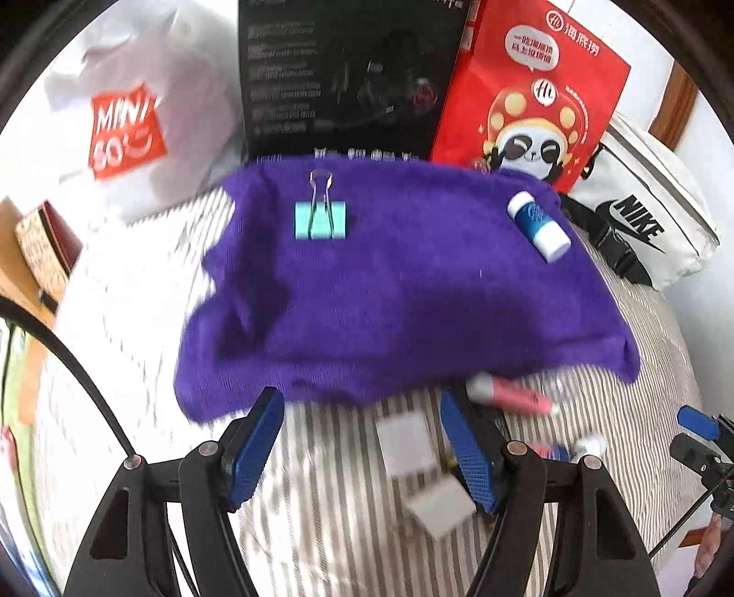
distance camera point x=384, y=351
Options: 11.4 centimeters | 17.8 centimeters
17.8 centimeters
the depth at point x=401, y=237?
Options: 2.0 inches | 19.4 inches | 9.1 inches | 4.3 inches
9.1 inches
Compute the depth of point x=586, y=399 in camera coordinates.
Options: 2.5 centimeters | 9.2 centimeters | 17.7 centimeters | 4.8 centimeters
17.7 centimeters
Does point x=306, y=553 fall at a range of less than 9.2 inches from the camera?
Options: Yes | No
Yes
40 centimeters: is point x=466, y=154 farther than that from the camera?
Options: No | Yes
No
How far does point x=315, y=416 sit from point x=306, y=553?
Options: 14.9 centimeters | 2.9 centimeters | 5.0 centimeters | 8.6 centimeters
8.6 centimeters
